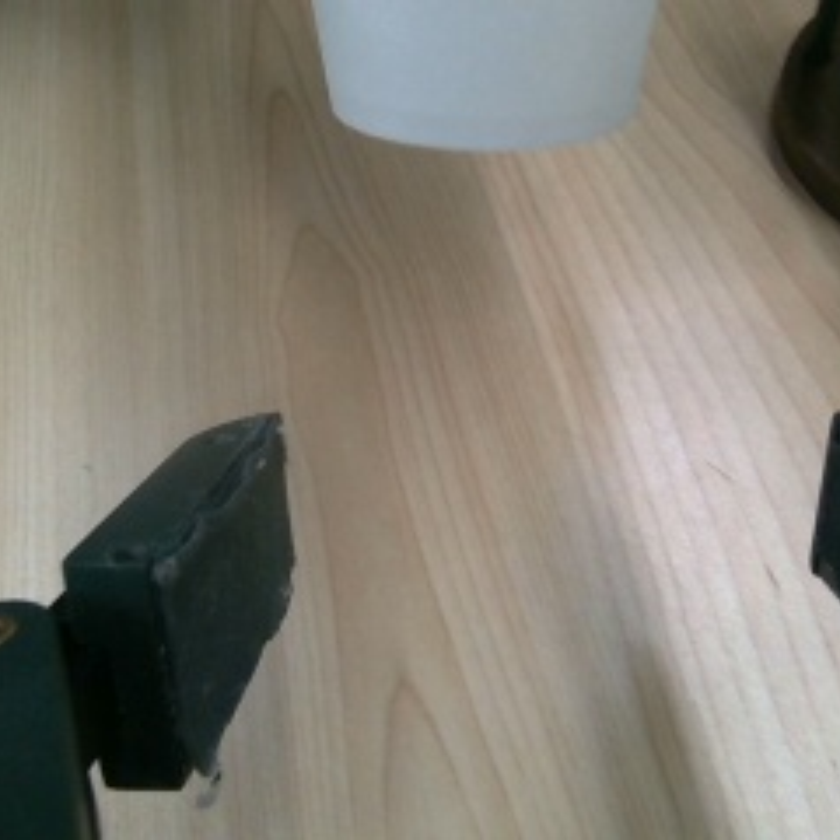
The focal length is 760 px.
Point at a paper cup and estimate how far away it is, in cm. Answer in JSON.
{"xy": [460, 75], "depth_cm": 10.5}
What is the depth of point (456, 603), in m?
0.16
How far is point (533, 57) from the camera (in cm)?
10.4
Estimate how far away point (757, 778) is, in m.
0.14
